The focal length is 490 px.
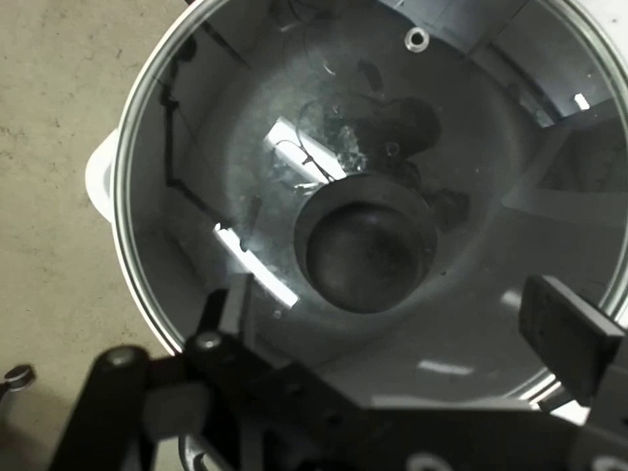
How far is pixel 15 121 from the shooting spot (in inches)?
43.92

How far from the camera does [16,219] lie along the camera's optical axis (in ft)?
3.956

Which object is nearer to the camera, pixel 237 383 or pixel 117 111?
pixel 237 383

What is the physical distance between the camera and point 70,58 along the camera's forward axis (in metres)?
1.054

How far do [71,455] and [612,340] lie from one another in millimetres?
125

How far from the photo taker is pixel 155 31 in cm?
101.9

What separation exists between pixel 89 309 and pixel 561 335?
52.48 inches

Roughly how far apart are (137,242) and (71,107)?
977mm

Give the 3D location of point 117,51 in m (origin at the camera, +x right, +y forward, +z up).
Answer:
(-0.426, 1.041, 0.399)

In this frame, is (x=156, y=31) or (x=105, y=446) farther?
(x=156, y=31)

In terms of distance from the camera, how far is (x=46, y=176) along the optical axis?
45.66 inches

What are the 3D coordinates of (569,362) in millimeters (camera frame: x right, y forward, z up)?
(70, 137, -35)

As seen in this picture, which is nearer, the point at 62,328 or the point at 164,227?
the point at 164,227

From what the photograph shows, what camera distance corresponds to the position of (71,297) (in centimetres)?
127.1

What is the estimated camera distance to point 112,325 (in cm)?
129.1

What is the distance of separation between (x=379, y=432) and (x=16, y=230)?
137.4cm

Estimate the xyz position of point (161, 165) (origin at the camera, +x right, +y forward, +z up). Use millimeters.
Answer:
(-91, 286, 41)

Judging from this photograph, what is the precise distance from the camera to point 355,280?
0.707 ft

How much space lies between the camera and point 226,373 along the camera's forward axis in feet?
0.340

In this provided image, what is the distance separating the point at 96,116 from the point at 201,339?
3.702 ft

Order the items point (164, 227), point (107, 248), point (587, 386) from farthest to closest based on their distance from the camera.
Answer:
point (107, 248) → point (164, 227) → point (587, 386)

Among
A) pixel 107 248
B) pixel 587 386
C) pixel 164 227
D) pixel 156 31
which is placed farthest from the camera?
pixel 107 248

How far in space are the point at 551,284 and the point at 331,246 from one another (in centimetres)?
9.0
